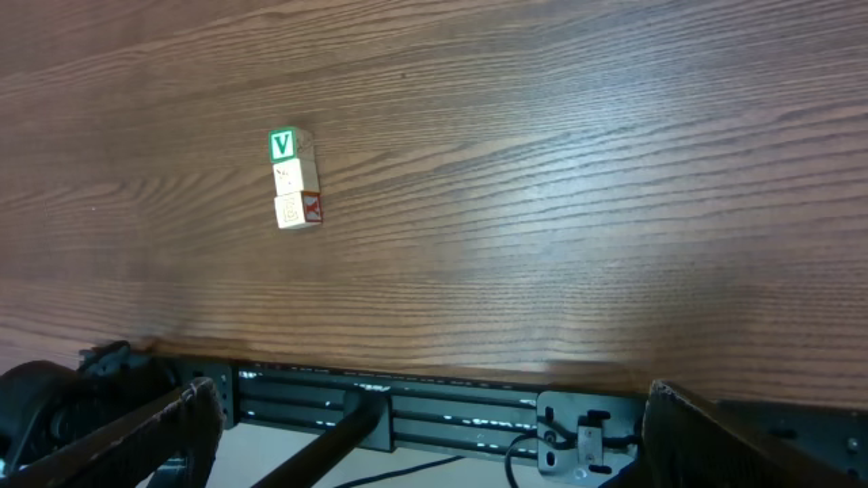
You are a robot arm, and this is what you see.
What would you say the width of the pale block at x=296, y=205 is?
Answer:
approximately 4.1 cm
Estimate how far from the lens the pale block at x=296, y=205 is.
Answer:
approximately 40.7 cm
